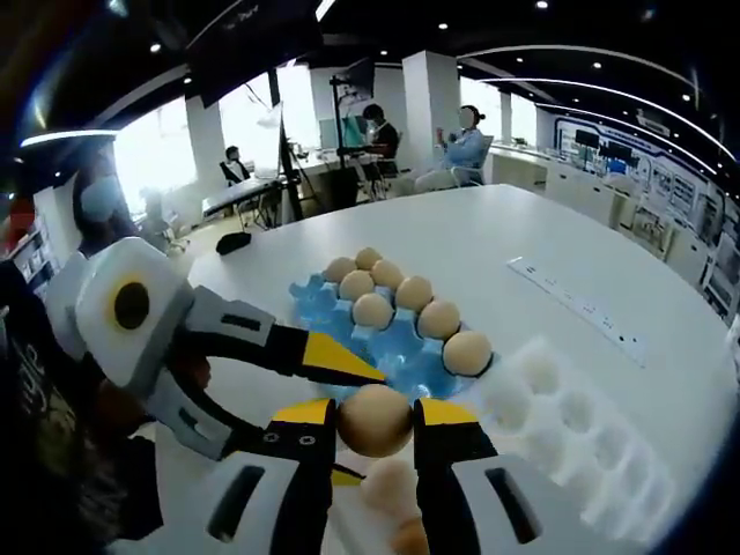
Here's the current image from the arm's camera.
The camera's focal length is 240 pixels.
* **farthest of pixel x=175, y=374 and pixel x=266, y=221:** pixel x=266, y=221
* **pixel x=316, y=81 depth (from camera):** 3.15 m
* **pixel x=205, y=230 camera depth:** 3.38 m
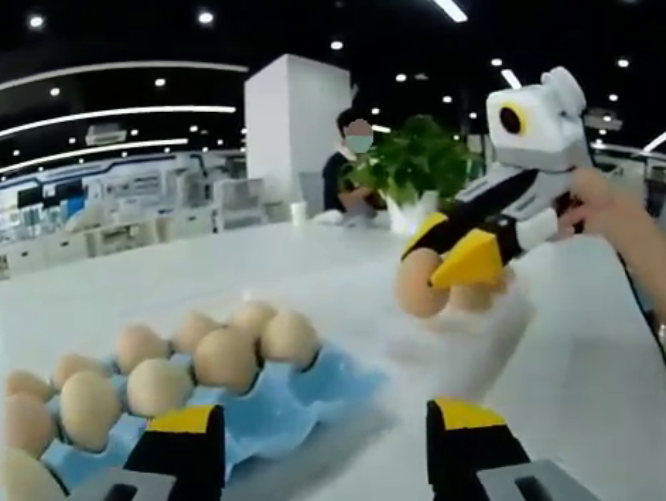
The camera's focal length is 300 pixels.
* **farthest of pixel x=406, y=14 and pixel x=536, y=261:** pixel x=406, y=14
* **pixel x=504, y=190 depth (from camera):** 0.22 m
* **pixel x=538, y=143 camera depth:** 0.17 m
